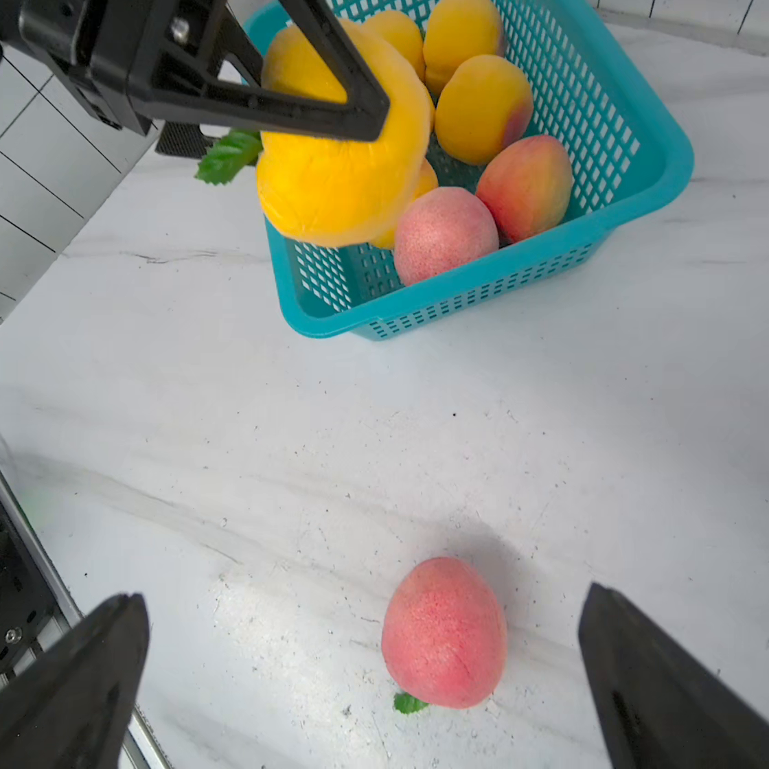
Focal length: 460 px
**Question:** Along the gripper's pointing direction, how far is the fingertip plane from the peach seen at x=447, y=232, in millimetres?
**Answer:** 263 mm

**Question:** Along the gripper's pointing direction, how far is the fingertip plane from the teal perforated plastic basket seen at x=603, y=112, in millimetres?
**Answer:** 293 mm

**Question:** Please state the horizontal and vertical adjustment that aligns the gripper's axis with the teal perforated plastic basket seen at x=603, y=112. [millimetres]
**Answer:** right by 165 mm, up by 87 mm

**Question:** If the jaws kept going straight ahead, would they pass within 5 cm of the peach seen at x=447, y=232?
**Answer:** nope

